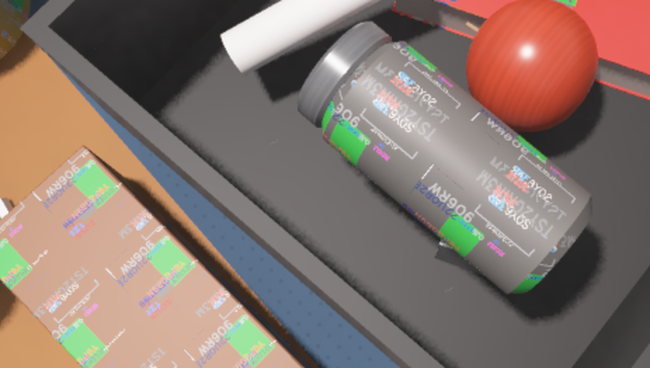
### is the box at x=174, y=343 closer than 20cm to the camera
no

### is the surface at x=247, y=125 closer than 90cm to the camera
yes

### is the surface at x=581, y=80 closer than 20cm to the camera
no

